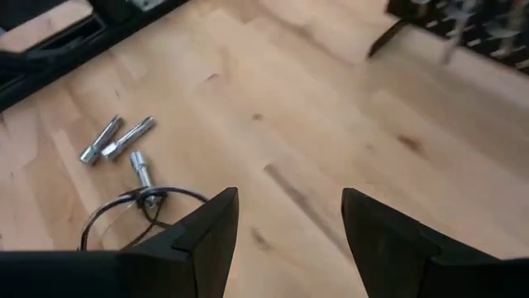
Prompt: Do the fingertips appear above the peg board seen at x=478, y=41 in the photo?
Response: no

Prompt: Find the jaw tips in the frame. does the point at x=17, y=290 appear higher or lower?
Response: lower

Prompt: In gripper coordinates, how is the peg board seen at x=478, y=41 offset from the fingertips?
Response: right: 220 millimeters, up: 66 millimeters, forward: 215 millimeters

